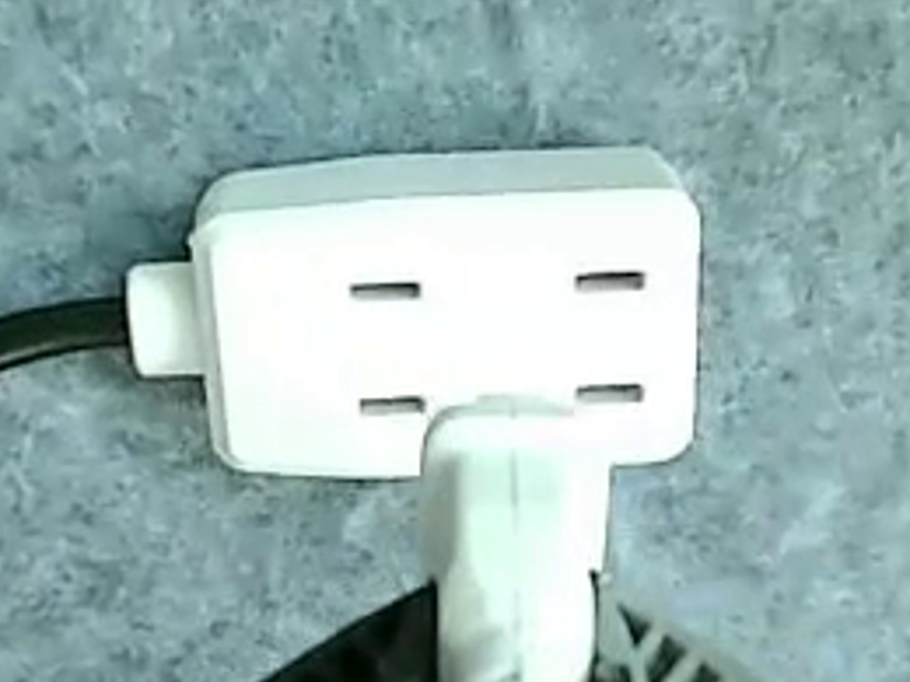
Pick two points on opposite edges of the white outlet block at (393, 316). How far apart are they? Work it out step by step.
Physical span ≈ 5.6 cm
Opposite edges: (131, 325), (697, 306)
Apparent span = √((697 - 131)² + (325 - 306)²) = 566 px
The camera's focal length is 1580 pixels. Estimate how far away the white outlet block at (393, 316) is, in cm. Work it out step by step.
Distance from the camera = focal length · physical span / apparent span = 1580 · 5.6 / 566 = 15.6 cm
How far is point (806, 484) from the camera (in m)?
0.19
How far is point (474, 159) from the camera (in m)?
0.16
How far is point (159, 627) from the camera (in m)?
0.18
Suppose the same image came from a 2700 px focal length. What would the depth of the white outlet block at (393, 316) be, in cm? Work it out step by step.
Distance from the camera = focal length · physical span / apparent span = 2700 · 5.6 / 566 = 26.7 cm
